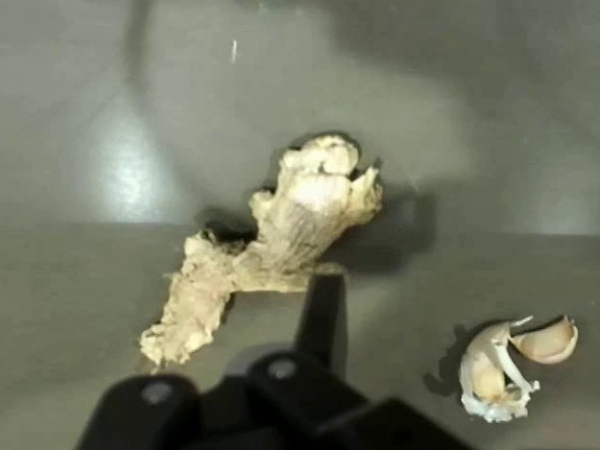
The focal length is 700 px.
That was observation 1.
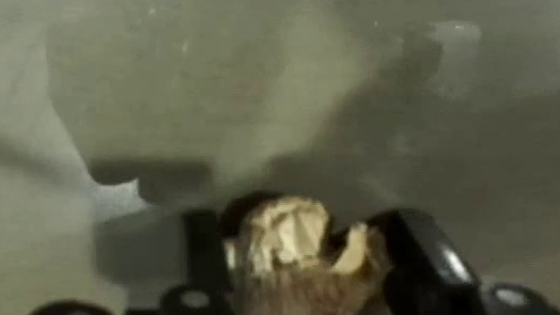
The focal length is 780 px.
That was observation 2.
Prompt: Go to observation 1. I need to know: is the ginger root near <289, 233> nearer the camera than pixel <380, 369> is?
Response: yes

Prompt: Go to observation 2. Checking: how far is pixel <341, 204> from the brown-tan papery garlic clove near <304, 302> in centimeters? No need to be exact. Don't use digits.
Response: two centimetres

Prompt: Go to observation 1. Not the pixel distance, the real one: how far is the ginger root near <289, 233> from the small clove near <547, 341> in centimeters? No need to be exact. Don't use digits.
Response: eleven centimetres

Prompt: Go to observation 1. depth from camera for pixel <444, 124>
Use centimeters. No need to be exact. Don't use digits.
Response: twenty-four centimetres

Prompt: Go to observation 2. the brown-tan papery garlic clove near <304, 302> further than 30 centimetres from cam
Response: no

